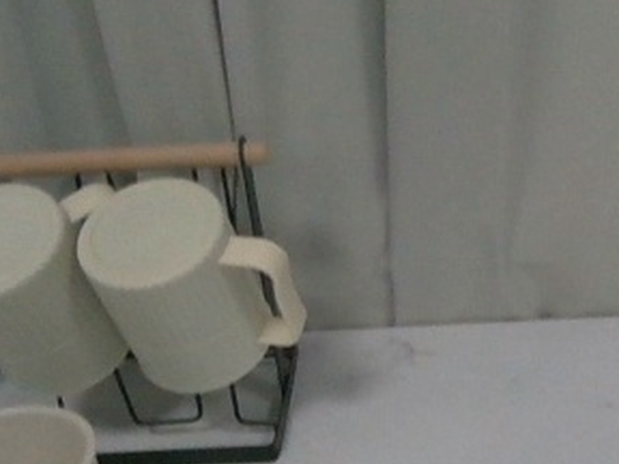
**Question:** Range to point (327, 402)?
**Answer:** 56.5cm.

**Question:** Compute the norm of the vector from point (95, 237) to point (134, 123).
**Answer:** Looks like 12.7cm.

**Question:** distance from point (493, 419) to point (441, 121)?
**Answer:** I get 19.3cm.

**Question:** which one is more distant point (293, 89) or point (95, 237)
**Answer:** Farther: point (293, 89)

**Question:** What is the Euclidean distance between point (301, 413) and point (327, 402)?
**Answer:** It comes to 1.9cm.

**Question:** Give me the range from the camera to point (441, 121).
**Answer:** Maybe 54.7cm.

